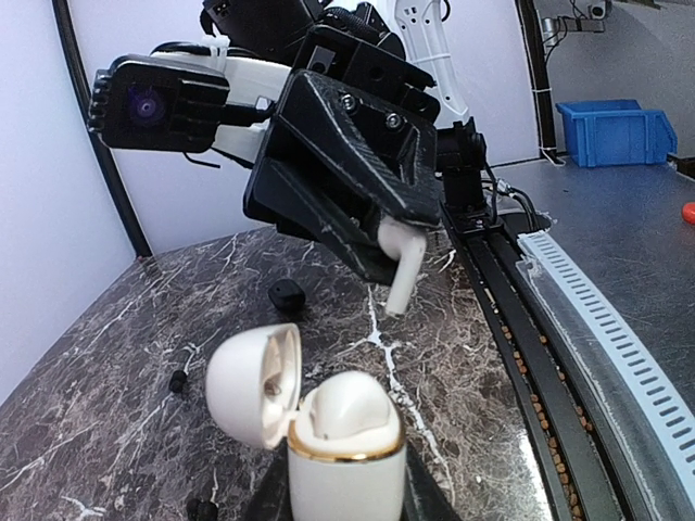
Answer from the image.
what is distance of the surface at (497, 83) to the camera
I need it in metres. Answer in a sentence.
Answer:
In this image, the depth of the surface at (497, 83) is roughly 0.667 m.
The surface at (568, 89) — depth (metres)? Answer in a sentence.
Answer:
The scene depth at the surface at (568, 89) is 0.764 m.
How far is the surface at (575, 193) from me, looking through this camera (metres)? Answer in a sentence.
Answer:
In camera coordinates, the surface at (575, 193) has a depth of 0.523 m.
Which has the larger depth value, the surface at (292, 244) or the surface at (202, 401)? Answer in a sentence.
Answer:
Out of the surface at (292, 244) and the surface at (202, 401), the one further from the camera is the surface at (292, 244).
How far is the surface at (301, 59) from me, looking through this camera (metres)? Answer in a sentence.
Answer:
From the lens, the surface at (301, 59) is about 0.153 m away.
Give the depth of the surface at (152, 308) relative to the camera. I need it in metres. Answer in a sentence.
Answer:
From where the picture was taken, the surface at (152, 308) is about 0.560 m away.
